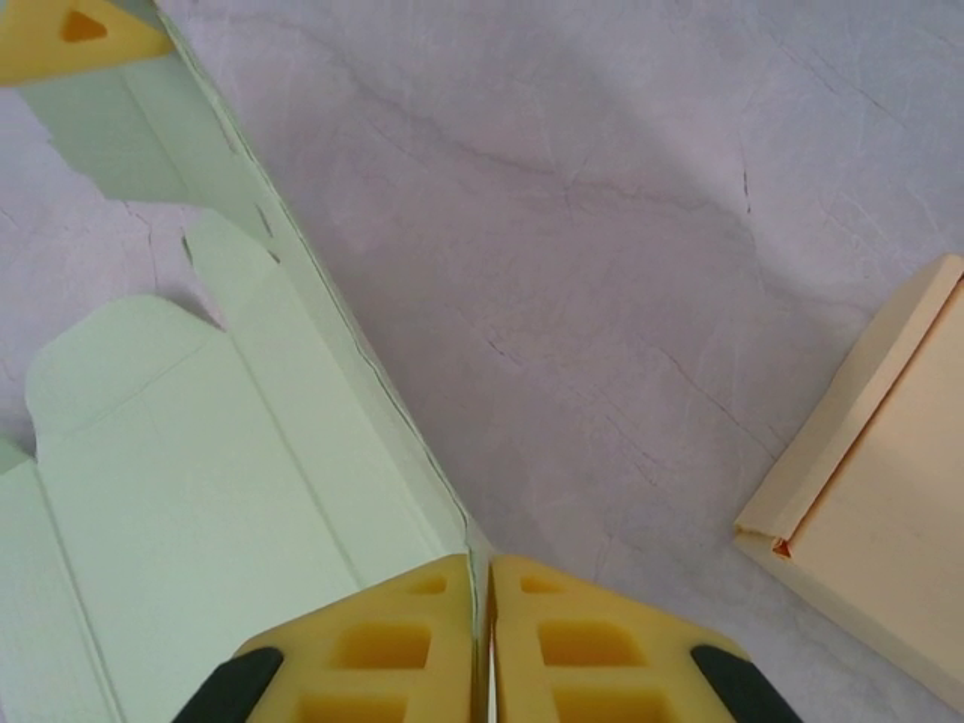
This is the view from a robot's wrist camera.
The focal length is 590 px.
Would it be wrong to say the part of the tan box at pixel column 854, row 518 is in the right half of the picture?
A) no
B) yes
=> A)
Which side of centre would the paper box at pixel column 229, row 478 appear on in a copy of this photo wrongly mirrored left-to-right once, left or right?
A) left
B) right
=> B)
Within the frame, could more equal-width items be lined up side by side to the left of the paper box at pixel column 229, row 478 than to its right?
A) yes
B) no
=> B)
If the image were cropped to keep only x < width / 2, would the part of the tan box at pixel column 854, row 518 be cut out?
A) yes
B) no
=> A)
